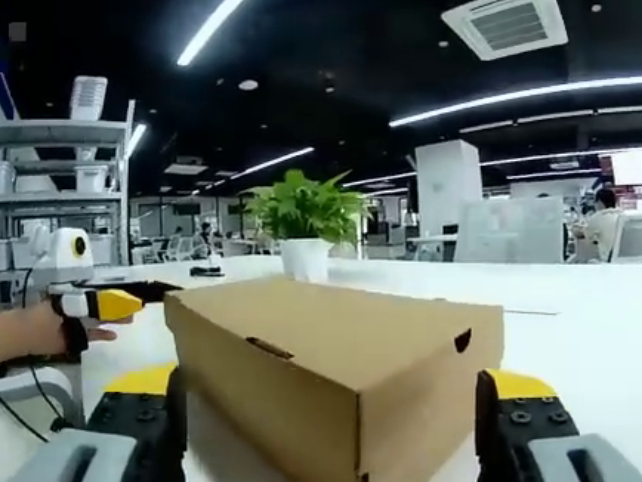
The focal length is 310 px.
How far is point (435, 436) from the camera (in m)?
0.14
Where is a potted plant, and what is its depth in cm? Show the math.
Pixel: (311, 215)
Edge pixels: (279, 240), (356, 193)
Size in the image = √((356 - 279)² + (240 - 193)²) = 90 px
Physical size ≈ 27.1 cm
Distance from the camera = focal length × physical size / size in the image = 310 × 27.1 / 90 = 93.3 cm
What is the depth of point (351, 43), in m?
2.60
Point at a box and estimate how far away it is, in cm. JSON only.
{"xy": [346, 382], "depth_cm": 10.7}
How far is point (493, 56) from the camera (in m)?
2.27
